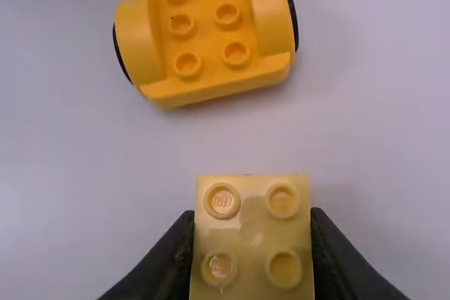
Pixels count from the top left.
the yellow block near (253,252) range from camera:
8.1 cm
